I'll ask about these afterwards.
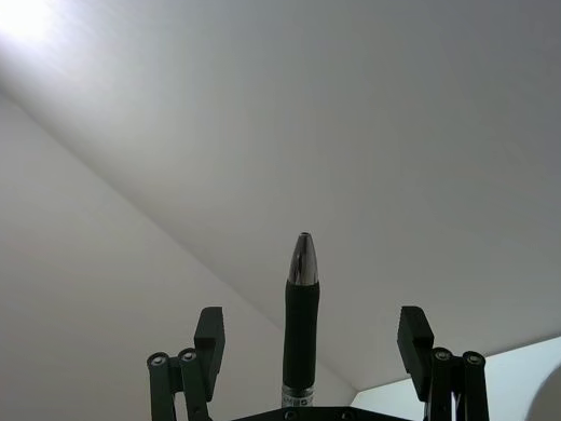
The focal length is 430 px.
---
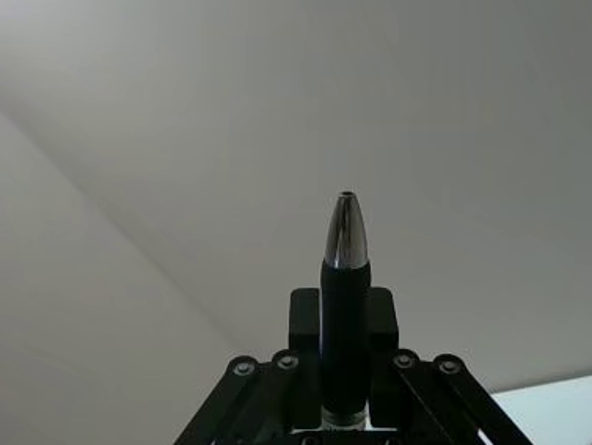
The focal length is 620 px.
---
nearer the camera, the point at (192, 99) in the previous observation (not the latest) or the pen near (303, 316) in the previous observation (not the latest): the pen near (303, 316) in the previous observation (not the latest)
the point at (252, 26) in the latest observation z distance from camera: 473mm
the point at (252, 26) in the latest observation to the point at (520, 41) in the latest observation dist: 212mm
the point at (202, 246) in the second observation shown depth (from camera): 796mm
